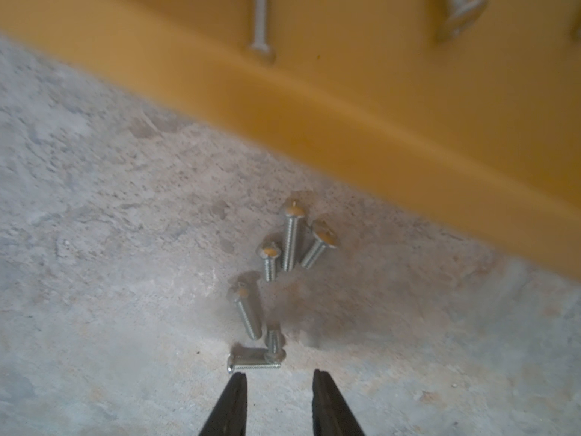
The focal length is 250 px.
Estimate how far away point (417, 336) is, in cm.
10.7
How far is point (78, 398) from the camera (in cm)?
12.1
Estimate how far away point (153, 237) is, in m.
0.10
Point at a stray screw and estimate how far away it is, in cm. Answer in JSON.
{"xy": [239, 293], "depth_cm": 10.1}
